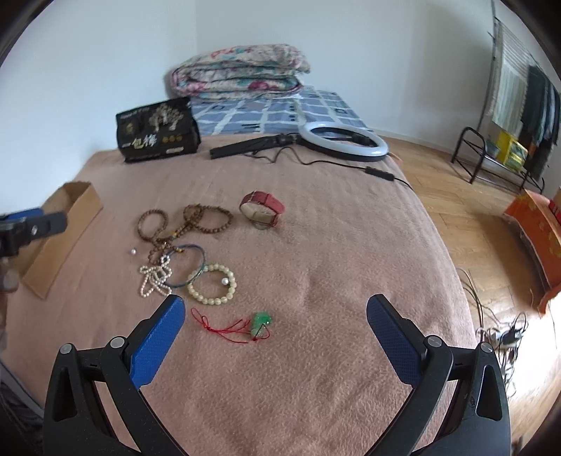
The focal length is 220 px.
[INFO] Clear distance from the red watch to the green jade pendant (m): 0.127
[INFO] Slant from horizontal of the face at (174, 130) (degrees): 70
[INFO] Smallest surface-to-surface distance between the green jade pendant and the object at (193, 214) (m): 0.139
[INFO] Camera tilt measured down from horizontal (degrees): 45
